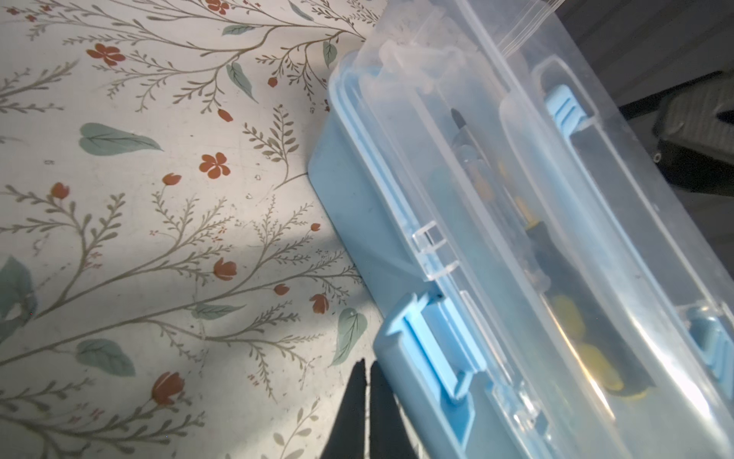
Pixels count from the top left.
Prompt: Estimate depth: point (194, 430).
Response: About 113 mm from the camera.

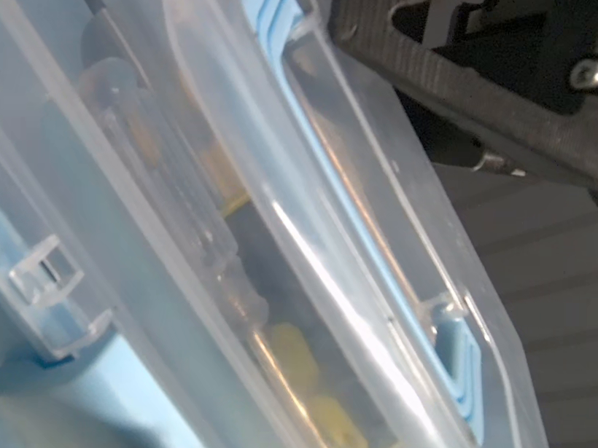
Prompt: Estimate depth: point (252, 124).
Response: About 80 mm from the camera.

